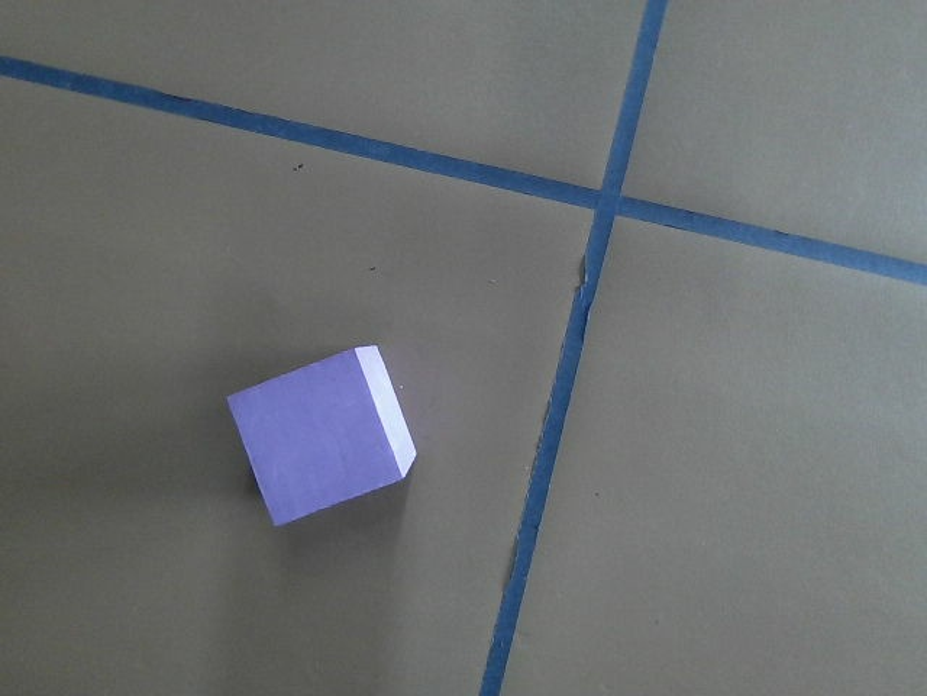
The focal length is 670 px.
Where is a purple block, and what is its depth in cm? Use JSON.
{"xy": [320, 453], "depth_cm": 28.4}
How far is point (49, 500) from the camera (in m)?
0.351
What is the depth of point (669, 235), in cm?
34.0
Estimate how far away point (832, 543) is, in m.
0.340
